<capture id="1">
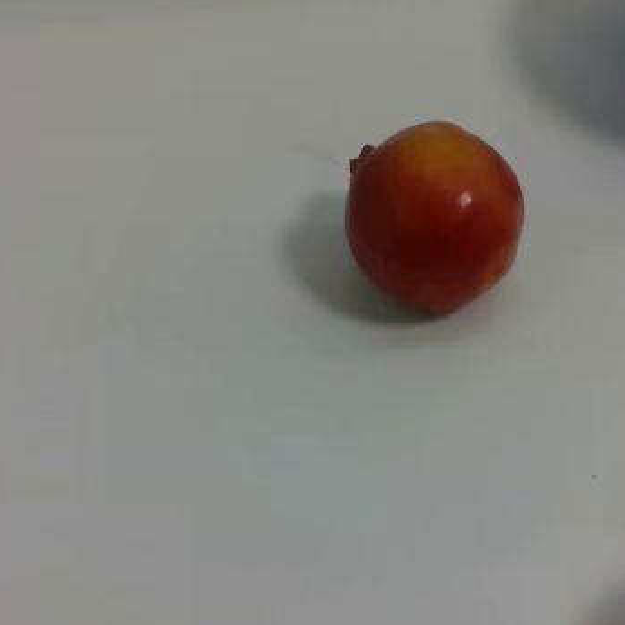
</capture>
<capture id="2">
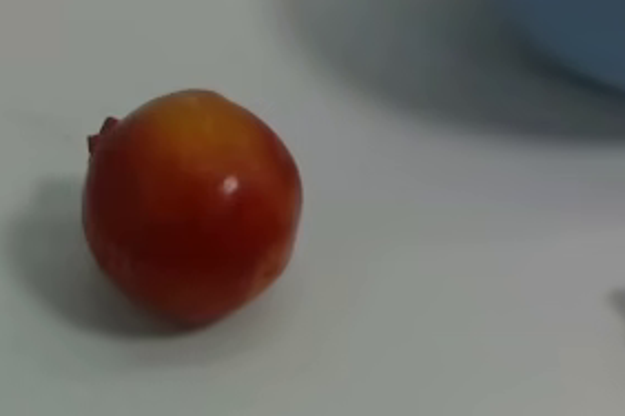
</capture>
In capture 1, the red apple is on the right.
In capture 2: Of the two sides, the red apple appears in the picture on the left.
